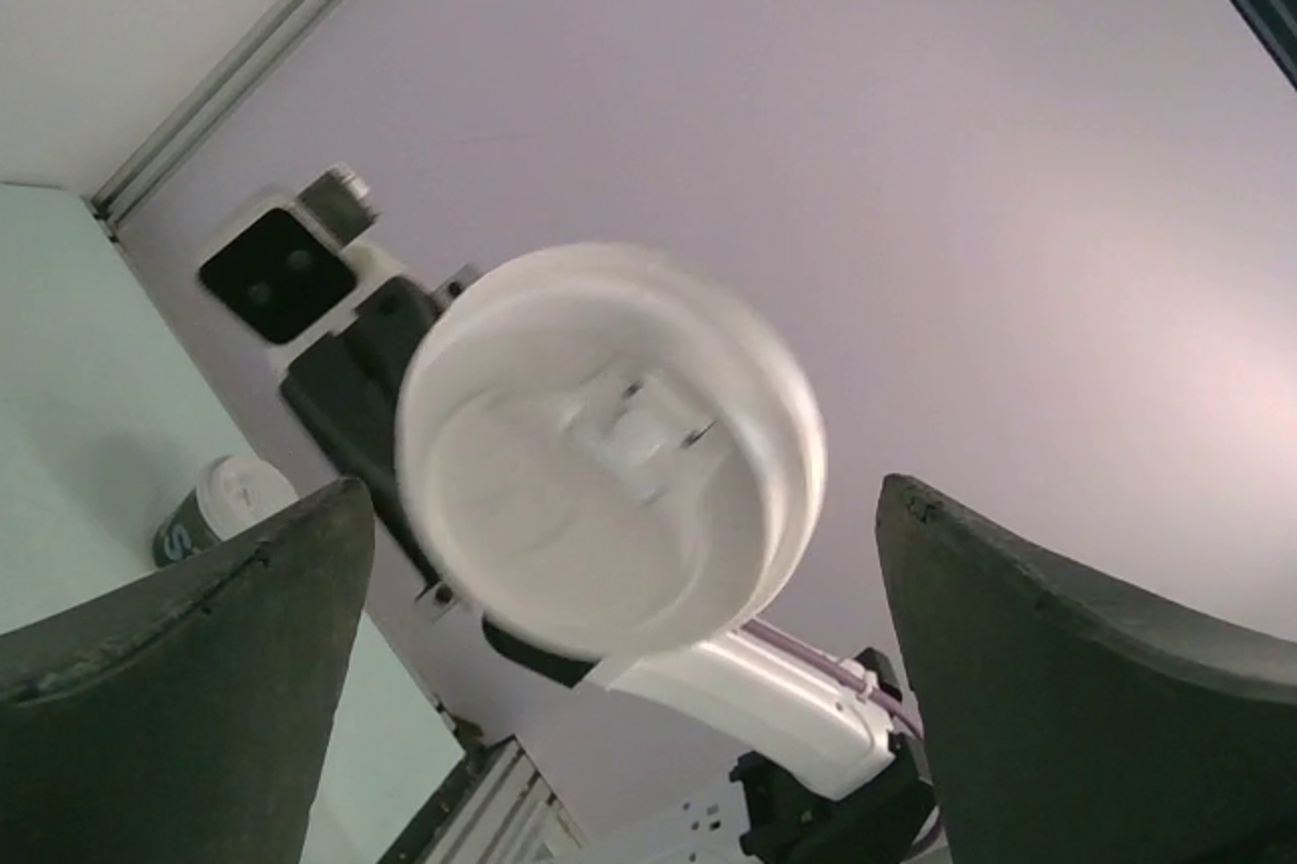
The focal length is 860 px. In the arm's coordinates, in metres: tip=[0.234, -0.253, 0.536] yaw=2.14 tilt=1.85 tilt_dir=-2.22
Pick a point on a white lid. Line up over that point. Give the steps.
White lid: at (612, 460)
Spot straight below the gripper: below the picture
Offset right in the picture ≈ 0.001 m
Offset up in the picture ≈ 0.016 m
Picture right, in the arm's axes = (cos(yaw), sin(yaw)) = (cos(2.14), sin(2.14)) = (-0.539, 0.842)
Picture up, in the arm's axes = (-sin(yaw), cos(yaw)) = (-0.842, -0.539)
Move = offset right × picture right + offset up × picture up = 0.001 × (-0.539, 0.842) + 0.016 × (-0.842, -0.539) = (-0.014, -0.008) m
Goal = tip + move = (0.234, -0.253) + (-0.014, -0.008) = (0.220, -0.261) m
Distance to move = √((-0.014)² + (-0.008)²) = 0.016 m
Lined up before moving (within 0.02 m)? 0.016 < 0.02, so yes
